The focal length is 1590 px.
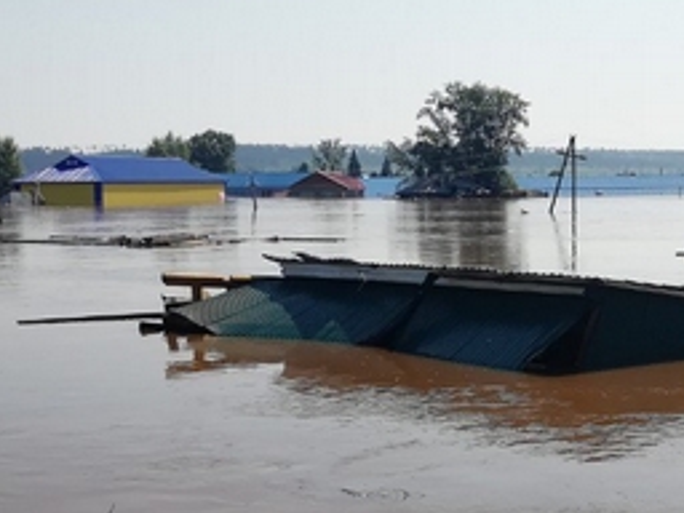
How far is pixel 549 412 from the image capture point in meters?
16.7

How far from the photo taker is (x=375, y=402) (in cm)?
1770

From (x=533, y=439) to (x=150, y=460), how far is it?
3614mm

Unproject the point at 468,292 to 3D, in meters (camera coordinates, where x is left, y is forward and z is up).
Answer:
(-1.73, 21.69, -0.49)

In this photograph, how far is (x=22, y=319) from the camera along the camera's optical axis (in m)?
28.2

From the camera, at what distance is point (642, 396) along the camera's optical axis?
17.8 metres

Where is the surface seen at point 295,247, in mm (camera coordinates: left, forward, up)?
(1571, 55125, 309)

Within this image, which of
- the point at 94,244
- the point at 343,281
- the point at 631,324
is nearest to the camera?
the point at 631,324

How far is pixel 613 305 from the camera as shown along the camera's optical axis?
19676mm

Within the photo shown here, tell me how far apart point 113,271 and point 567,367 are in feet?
80.6

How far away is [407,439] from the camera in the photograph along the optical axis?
50.1 ft

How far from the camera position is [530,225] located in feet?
251

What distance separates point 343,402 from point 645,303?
456cm

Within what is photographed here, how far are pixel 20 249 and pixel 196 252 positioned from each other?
5823 millimetres

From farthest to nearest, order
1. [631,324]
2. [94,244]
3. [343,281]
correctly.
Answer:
1. [94,244]
2. [343,281]
3. [631,324]

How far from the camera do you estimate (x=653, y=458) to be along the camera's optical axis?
1422 centimetres

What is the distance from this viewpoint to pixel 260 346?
2299cm

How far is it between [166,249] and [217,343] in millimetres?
30023

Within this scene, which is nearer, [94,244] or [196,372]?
[196,372]

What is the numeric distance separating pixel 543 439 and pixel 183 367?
6.99 metres

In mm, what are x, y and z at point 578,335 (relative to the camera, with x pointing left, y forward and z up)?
(-2894, 19344, -964)
